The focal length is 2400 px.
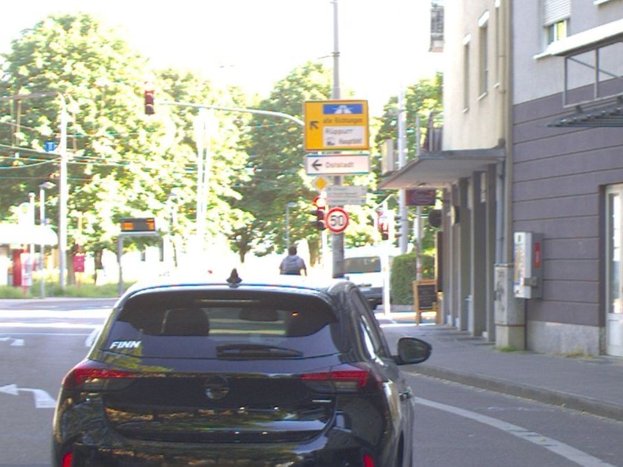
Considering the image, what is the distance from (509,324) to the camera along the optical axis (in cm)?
4625

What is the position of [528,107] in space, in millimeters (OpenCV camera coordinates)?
(3586, -2070, 39646)

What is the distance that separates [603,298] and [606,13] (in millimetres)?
4136

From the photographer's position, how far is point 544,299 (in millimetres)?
38211

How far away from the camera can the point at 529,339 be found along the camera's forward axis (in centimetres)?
3826

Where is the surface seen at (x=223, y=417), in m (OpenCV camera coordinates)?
(-0.40, 0.83, 10.92)

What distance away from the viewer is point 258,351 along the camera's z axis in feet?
36.4

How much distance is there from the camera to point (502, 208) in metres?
46.2

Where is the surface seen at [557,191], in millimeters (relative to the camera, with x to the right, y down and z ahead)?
(3871, -663, 37799)

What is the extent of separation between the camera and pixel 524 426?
76.8ft

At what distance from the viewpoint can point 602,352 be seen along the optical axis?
3515cm

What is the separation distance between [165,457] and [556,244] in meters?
26.5

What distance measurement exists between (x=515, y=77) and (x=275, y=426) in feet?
105

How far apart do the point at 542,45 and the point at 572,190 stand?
3.08 m

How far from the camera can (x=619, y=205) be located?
34.3 m

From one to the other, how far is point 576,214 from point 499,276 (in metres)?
9.55

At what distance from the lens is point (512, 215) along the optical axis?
140 ft
